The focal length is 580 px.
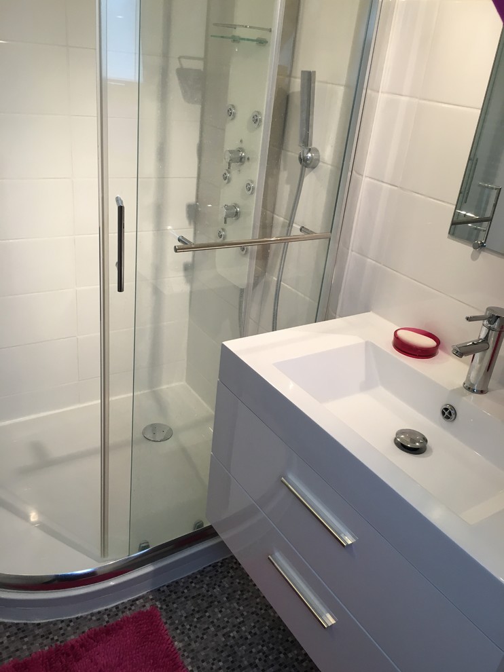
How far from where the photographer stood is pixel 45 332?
2160 mm

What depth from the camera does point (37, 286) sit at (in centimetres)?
206

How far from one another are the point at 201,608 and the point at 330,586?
689 mm

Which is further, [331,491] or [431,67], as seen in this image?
[431,67]

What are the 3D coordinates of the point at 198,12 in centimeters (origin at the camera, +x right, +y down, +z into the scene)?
(-12, -72, 128)

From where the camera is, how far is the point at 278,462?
124cm

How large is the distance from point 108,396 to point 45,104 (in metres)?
0.98

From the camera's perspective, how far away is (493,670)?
2.69ft

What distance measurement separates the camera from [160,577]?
173 cm

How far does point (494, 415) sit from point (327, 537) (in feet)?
1.36

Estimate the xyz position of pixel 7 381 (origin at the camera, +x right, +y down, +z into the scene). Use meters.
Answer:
(-0.92, 0.17, 2.17)

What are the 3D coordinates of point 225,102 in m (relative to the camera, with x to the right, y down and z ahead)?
(-0.07, -0.57, 1.41)

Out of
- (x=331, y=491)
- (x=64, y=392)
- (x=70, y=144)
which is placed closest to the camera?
(x=331, y=491)

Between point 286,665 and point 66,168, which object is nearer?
point 286,665

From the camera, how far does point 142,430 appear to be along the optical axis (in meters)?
1.59

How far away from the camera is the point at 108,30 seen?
3.88 ft

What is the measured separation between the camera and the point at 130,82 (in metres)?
1.23

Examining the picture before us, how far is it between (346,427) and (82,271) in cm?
137

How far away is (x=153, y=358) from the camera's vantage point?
5.08 feet

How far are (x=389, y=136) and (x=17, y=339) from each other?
1471 mm

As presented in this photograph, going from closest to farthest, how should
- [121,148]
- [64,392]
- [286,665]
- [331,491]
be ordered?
[331,491]
[121,148]
[286,665]
[64,392]

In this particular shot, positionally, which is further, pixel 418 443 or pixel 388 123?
pixel 388 123

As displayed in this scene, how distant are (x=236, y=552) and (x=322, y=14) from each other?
1365 millimetres
